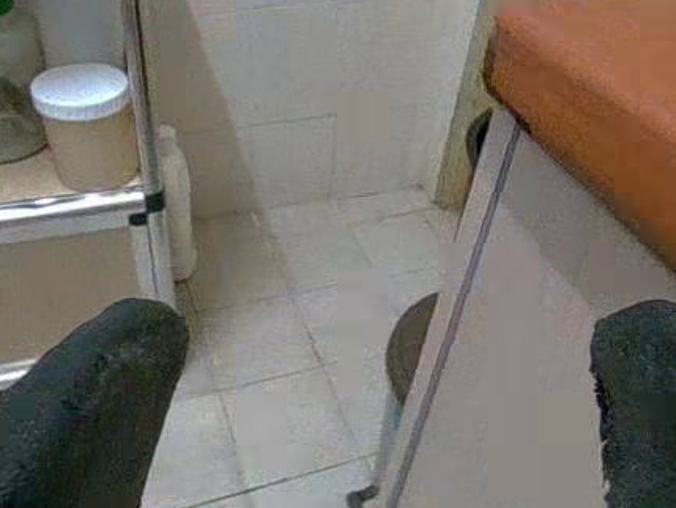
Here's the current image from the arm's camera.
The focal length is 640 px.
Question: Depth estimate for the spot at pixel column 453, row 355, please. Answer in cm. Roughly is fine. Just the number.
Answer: 40

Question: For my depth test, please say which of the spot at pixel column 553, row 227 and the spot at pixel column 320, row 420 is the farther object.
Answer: spot at pixel column 320, row 420

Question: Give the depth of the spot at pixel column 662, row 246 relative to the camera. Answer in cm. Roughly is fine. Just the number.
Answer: 22

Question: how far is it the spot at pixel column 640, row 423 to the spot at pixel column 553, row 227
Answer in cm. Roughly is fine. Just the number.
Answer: 21

